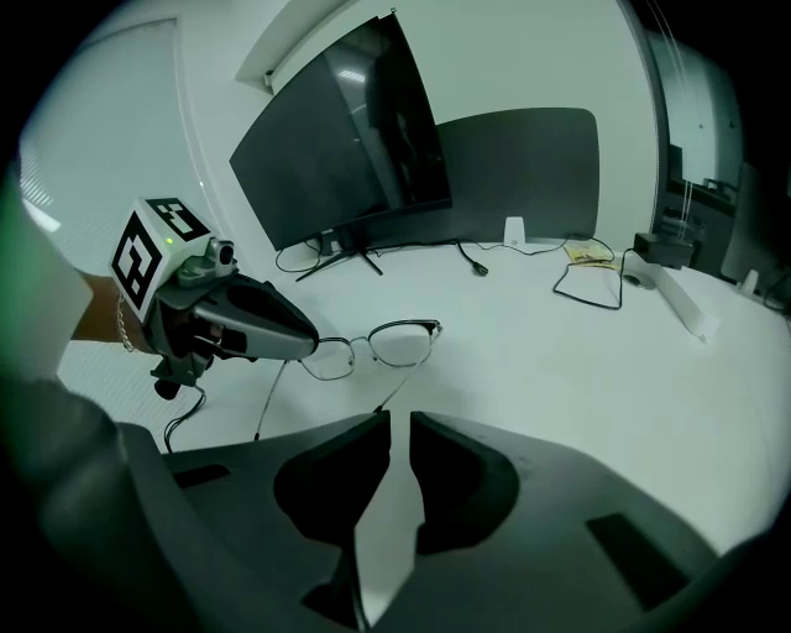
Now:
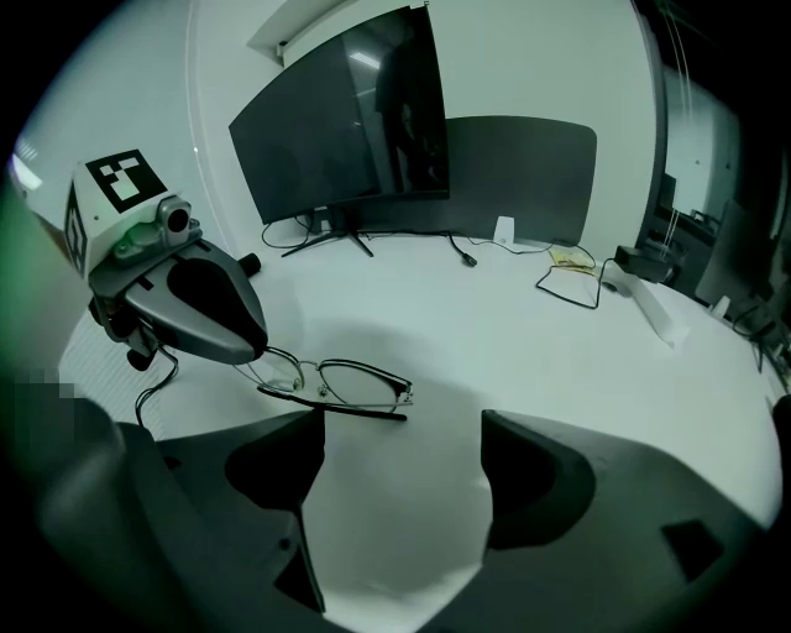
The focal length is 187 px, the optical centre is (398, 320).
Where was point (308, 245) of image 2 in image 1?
[321, 267]
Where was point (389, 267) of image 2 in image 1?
[401, 282]
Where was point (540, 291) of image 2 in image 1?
[558, 295]
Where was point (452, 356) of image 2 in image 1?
[467, 377]
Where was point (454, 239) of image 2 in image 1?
[463, 246]
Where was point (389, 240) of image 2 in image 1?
[398, 254]
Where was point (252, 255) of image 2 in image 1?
[268, 282]
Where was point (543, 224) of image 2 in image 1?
[554, 219]
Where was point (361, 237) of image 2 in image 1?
[370, 255]
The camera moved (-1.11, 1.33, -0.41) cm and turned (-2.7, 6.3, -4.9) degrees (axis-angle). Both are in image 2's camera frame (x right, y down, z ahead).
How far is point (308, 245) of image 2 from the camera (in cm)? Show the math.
Match in image 1: (321, 267)
Lens distortion: too large to triangulate
Depth ≈ 52.7 cm
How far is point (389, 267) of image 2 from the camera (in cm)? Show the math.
Match in image 1: (401, 282)
Lens distortion: small
With the camera's turn undone = (401, 282) rotated by (2.7, -6.3, 4.9) degrees = (384, 272)
Shift in x = 384 − 389 = -5 px, too small to triangulate
Depth ≈ 33.1 cm
